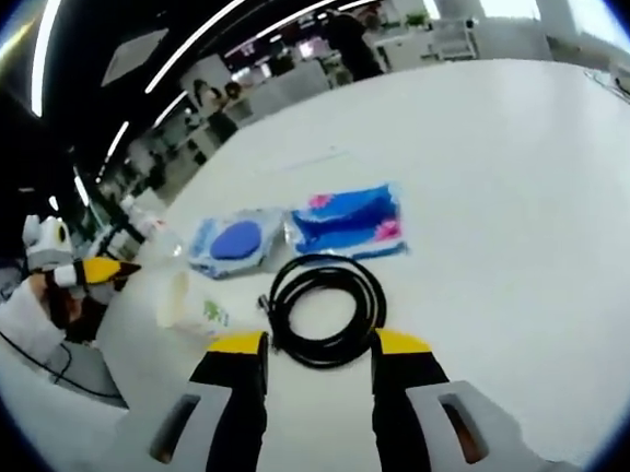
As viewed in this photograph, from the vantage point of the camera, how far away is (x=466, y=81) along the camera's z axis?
428mm

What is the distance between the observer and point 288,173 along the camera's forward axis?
456 millimetres

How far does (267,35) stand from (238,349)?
3.911m

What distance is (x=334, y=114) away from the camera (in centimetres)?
59.2

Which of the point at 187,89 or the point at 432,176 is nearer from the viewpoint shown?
the point at 432,176

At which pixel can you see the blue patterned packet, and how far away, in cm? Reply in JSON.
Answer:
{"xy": [351, 220], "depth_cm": 26.2}

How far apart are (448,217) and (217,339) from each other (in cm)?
29.6

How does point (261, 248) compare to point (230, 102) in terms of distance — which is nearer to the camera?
point (261, 248)

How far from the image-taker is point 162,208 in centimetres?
188.6

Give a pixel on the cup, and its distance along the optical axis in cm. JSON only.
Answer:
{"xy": [185, 305], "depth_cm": 19.6}

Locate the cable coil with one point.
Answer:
[326, 310]

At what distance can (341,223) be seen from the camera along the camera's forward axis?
0.873ft

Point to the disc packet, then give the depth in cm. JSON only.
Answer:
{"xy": [234, 245], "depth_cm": 35.0}

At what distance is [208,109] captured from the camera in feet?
9.658

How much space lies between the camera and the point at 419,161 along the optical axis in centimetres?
30.2

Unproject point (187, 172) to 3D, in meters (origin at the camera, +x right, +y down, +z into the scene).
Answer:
(-2.679, -1.327, 4.224)

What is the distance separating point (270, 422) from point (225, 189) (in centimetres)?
53.6

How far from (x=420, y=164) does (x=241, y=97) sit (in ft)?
9.284

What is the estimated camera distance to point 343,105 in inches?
24.48

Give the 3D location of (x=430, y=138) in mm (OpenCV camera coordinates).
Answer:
(192, -161, 326)

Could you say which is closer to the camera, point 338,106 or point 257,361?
point 257,361
